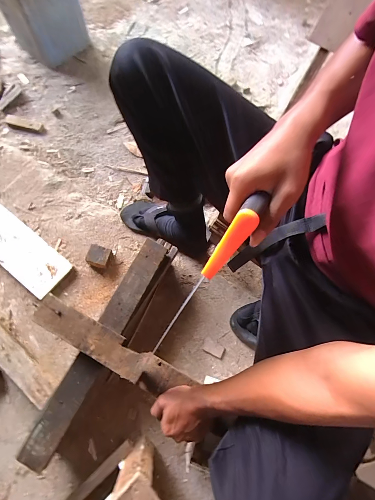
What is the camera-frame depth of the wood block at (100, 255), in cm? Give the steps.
Edges: (103, 246), (93, 268)
Real size across the line of sight ≈ 6.7 cm
Size in the image = √((103 − 93)² + (268 − 246)²) = 24 px
Focal length ≈ 260 px
Depth = focal length × real size ÷ size in the image = 260 × 6.7 ÷ 24 = 72.6 cm
